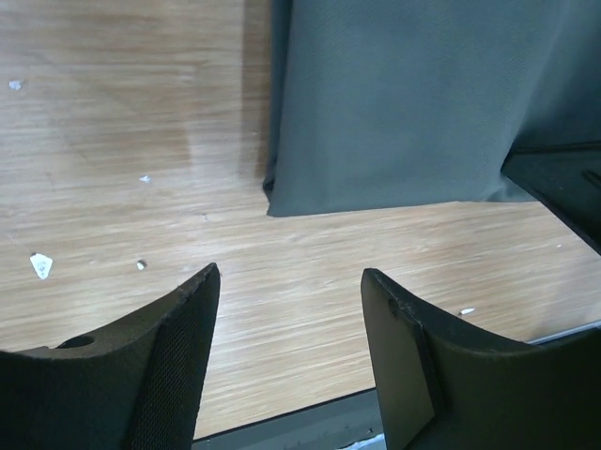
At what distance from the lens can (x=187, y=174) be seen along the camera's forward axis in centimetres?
18.3

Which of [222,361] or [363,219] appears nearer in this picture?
[363,219]

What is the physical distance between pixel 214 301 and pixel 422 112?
128 mm

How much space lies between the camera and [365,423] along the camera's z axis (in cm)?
42.5

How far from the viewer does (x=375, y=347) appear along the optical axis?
0.125 metres

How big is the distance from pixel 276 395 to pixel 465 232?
0.215 m

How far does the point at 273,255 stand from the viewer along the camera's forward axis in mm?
233

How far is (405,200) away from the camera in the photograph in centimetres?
19.8

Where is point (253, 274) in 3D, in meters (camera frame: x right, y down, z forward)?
(-0.031, 0.030, 0.237)

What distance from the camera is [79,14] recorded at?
5.27 inches

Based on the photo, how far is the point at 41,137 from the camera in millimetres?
153

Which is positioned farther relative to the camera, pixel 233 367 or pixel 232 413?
pixel 232 413

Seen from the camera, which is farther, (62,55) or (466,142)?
(466,142)

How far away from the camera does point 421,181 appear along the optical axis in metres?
0.194

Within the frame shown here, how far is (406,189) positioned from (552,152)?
7.5 centimetres

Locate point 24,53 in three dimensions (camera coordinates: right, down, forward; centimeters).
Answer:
(-10.3, -6.4, 13.5)

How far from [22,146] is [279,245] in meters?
0.136
